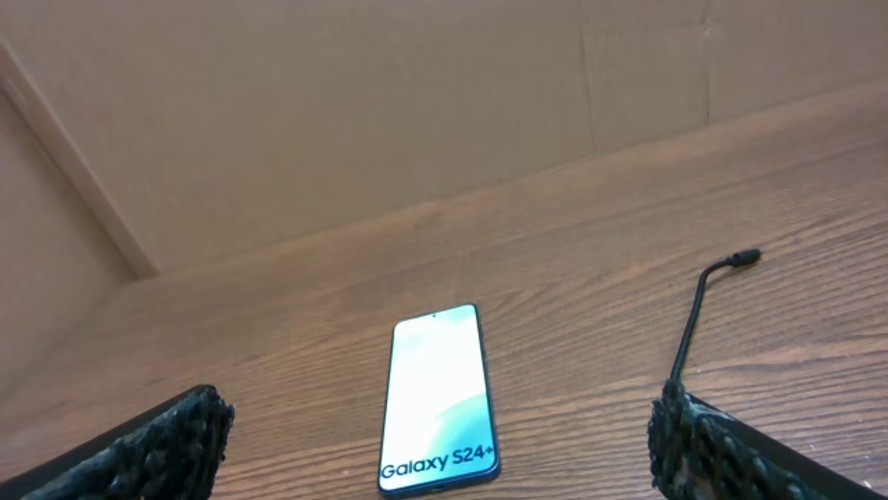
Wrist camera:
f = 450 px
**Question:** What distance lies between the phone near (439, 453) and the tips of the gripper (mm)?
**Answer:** About 197 mm.

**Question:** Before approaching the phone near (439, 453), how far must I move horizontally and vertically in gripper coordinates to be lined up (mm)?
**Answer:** Left 3 mm, down 157 mm.

